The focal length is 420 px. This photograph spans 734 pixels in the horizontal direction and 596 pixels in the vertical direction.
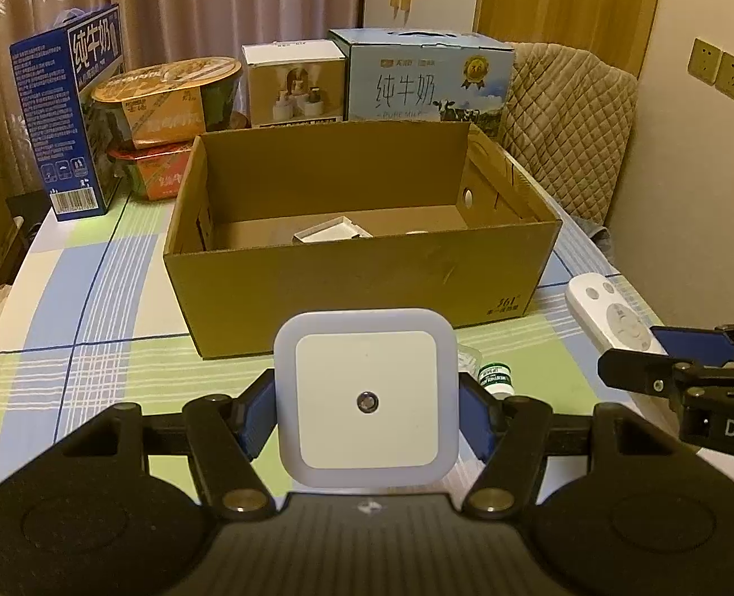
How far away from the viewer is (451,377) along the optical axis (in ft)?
0.454

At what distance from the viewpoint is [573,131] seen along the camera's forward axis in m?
0.786

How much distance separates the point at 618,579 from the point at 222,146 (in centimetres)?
48.9

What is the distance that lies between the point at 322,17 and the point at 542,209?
133.8 centimetres

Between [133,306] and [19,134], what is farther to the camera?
[19,134]

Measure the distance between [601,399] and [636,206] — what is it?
0.800m

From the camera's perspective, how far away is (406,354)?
0.457 ft

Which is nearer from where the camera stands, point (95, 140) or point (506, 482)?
point (506, 482)

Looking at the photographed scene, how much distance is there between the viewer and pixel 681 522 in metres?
0.045

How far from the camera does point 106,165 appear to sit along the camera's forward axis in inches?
20.17

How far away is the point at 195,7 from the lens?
1.114 meters

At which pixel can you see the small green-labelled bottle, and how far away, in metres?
[496,374], 0.350 metres

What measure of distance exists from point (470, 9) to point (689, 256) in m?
0.742

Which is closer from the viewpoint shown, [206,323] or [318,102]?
[206,323]

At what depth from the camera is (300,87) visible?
507 mm

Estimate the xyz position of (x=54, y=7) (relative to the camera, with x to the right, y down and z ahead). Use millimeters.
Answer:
(-1091, -983, 877)

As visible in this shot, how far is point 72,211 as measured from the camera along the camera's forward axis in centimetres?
49.7

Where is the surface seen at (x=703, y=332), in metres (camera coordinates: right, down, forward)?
(0.173, 0.020, 0.166)

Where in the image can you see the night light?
(366, 404)
